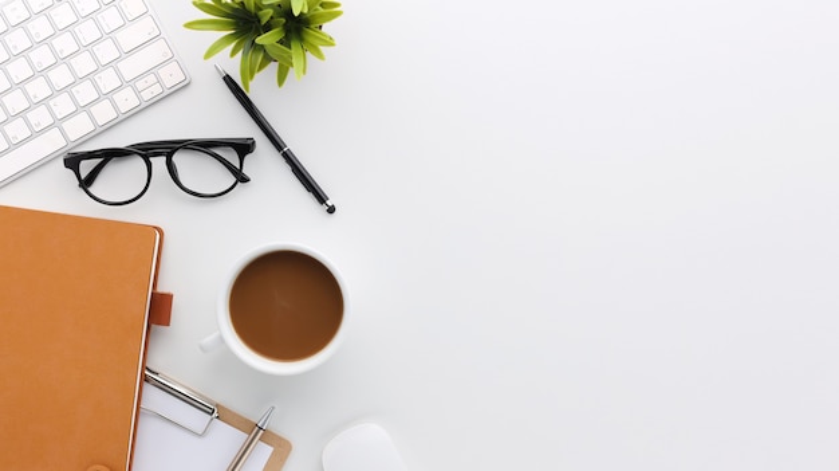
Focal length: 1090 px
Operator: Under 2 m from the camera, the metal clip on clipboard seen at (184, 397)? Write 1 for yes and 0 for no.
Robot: 1
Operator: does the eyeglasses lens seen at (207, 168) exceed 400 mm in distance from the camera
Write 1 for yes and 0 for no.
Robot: 1
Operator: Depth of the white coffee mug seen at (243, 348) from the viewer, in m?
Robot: Roughly 0.792 m from the viewpoint.
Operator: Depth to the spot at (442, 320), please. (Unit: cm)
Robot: 83.9 cm, roughly.
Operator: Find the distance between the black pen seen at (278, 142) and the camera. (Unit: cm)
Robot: About 81.7 cm.
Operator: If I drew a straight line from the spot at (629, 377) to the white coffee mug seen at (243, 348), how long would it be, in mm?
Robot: Straight line: 302 mm.
